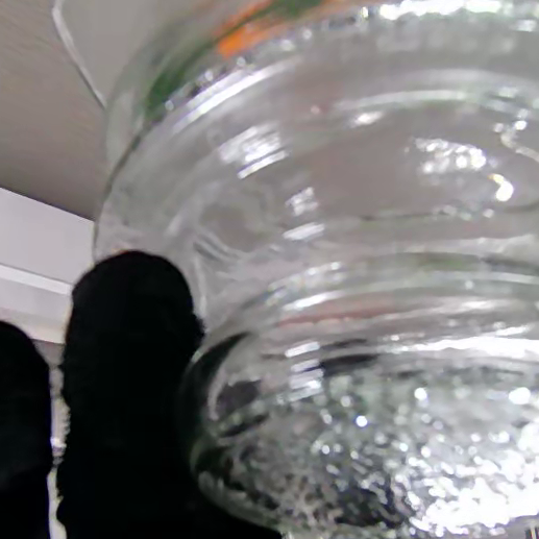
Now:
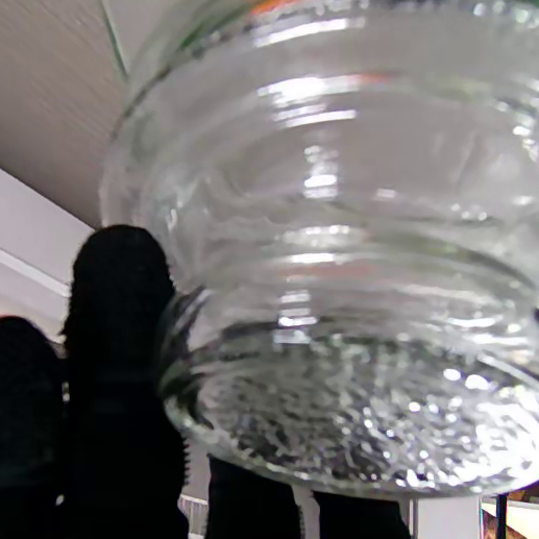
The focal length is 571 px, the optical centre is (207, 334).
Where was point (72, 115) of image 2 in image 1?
[98, 137]
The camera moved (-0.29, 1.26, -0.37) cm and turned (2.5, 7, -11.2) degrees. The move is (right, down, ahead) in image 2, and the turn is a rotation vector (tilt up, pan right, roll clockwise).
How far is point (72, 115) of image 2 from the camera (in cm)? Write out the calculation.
Same point in image 1: (98, 137)
Lens distortion: small
Without the rotation = (98, 137) rotated by (-2.5, -7, 11.2) degrees = (65, 135)
Shift in y = 135 - 115 = 20 px
Pixels from centre = 135 - 334 = -199 px
Depth = (focal length * move down - pixels from centre * move ahead) / shift = (571 * 1.26 - (-199) * (-0.37)) / 20 = (719.46 - 73.63) / 20 = 645.83 / 20 = 32.3 cm
